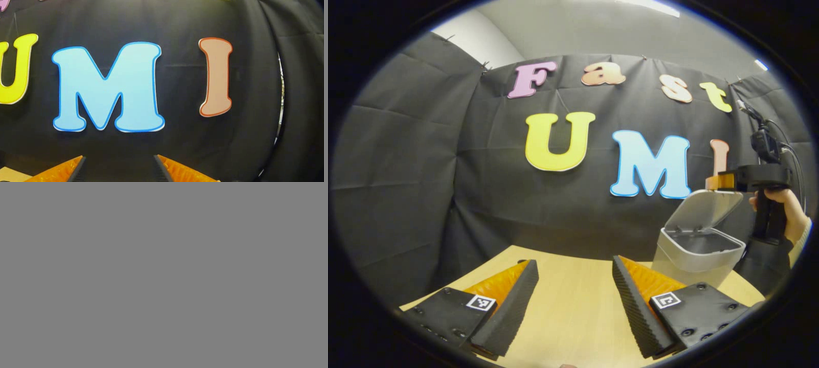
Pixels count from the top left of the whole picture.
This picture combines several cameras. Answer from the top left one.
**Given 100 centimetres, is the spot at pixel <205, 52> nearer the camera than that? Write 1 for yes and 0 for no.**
1

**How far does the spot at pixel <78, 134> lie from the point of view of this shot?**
39.8 centimetres

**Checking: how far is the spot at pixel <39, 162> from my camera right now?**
37.9 centimetres

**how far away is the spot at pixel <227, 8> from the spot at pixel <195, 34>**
26.3 centimetres

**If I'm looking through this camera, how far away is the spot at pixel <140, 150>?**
44.8 centimetres

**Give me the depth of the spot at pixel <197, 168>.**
53.3 centimetres

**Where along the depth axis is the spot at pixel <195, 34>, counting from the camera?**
47.1 centimetres

